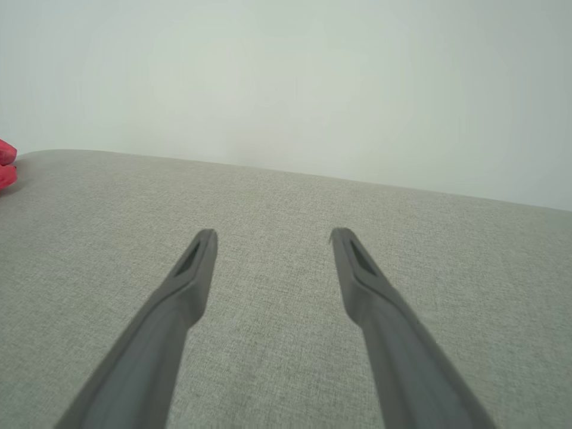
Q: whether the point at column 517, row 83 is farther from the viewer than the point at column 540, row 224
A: yes
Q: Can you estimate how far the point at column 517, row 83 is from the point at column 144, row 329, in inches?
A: 20.9
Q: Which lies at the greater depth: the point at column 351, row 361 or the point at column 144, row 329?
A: point at column 351, row 361
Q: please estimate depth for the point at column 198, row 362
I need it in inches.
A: 6.9
